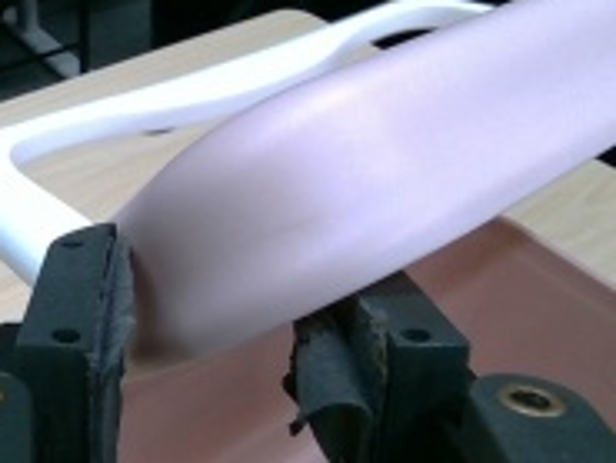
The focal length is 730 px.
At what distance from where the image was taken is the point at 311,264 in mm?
90

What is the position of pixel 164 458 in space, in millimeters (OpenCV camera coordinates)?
(-54, 87, 269)

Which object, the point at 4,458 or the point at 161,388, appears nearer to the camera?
the point at 4,458

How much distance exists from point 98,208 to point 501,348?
0.267 meters

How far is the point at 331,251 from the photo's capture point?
0.294 ft

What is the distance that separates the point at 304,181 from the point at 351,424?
2.9cm

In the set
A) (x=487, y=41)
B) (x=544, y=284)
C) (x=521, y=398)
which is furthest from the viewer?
(x=544, y=284)

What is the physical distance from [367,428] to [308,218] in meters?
0.025

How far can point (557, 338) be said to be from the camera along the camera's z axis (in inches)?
12.59

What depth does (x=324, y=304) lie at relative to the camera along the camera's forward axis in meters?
0.093

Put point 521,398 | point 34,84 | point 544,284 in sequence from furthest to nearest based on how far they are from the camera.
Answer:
point 34,84 > point 544,284 > point 521,398

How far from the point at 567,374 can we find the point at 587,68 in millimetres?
239

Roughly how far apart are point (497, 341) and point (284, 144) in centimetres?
27.1

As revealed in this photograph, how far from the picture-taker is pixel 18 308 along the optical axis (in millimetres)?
394

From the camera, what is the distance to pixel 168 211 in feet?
0.302

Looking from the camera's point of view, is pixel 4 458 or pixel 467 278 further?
pixel 467 278

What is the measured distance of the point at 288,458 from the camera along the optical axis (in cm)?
34.1

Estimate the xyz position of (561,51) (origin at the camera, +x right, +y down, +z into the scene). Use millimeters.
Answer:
(33, -24, 106)

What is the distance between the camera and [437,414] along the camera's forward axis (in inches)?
3.25

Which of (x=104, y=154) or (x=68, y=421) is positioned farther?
(x=104, y=154)

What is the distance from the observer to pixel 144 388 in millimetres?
231

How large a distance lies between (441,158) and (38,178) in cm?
44.1

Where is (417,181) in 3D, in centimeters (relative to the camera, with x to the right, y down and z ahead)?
(1.3, -0.6, 9.3)
